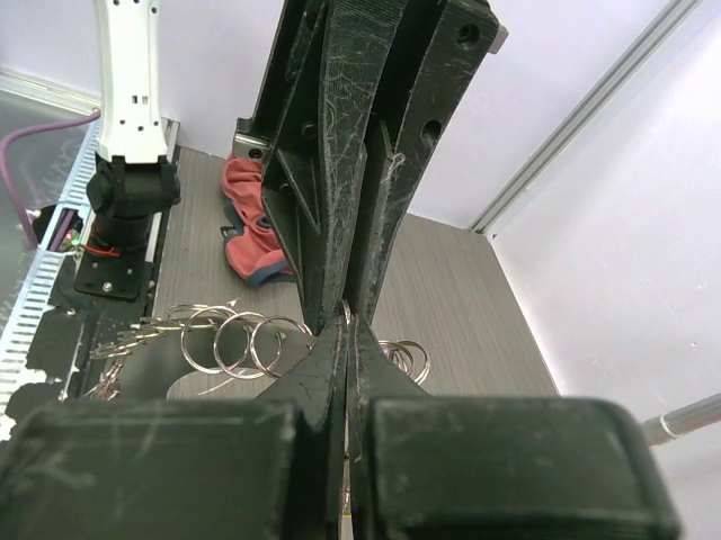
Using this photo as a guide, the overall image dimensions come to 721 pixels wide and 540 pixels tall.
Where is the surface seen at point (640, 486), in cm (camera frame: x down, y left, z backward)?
(1.5, -2.0, -3.1)

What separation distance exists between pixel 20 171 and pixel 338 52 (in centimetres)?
63.4

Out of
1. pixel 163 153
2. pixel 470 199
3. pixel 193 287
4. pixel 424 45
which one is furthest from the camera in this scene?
pixel 470 199

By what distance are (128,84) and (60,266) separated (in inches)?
9.32

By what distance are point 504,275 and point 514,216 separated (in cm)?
14.8

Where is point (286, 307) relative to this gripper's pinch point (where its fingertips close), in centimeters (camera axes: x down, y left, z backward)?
(3.0, 9.7, -49.9)

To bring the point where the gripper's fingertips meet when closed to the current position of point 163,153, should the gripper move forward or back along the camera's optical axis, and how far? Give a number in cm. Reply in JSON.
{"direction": "forward", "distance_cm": 34.4}

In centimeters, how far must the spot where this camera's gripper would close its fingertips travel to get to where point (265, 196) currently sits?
7.7

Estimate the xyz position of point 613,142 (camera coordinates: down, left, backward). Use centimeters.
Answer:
(-25.3, -49.4, -83.5)

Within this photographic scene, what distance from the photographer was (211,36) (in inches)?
27.17

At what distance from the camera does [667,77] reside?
0.764 metres

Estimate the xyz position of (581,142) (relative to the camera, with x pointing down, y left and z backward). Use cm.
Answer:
(-27.2, -46.5, -89.7)

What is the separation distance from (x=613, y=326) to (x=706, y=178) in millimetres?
274

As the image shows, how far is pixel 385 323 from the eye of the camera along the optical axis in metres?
0.722

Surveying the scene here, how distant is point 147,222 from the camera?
555 mm

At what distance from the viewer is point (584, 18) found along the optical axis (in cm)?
75.6

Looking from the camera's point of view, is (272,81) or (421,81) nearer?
(421,81)

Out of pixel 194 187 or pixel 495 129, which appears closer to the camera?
pixel 194 187

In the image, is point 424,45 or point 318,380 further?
point 424,45

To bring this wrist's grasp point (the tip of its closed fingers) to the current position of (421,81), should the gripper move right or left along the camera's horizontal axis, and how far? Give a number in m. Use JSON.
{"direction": "right", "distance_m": 0.025}

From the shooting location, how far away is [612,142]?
835 mm

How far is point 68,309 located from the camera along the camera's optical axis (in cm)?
49.7

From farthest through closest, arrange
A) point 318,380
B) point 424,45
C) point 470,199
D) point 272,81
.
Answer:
point 470,199 → point 272,81 → point 424,45 → point 318,380

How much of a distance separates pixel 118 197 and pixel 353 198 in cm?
41.8

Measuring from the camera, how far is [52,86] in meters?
0.697

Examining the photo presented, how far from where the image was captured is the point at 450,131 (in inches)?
35.28

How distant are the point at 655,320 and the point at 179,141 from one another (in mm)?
865
